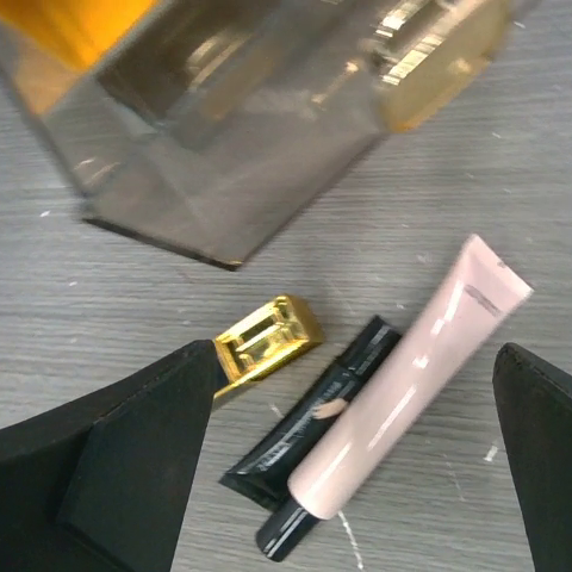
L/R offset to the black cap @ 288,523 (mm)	26 left
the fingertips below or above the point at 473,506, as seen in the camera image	above
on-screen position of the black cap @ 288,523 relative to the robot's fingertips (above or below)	below
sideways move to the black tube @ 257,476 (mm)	40 left
